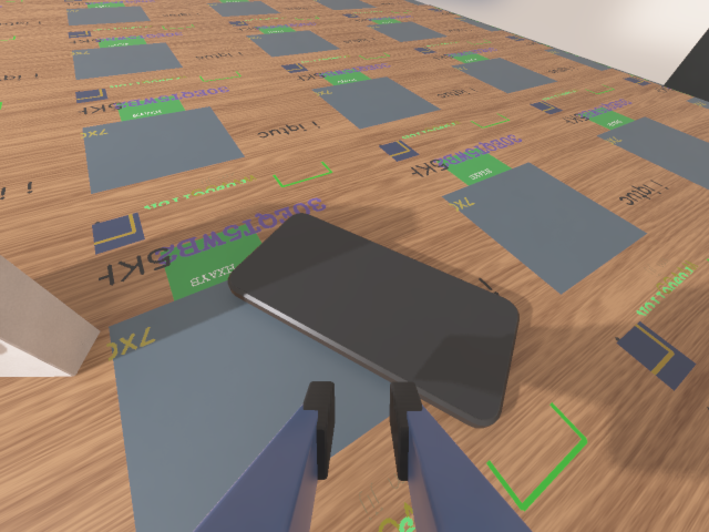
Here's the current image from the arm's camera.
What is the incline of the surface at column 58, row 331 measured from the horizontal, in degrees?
90°
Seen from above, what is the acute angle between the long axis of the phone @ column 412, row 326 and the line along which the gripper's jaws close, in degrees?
28°
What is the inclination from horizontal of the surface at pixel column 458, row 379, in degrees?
0°
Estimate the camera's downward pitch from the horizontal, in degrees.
51°
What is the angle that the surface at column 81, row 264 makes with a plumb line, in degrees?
90°
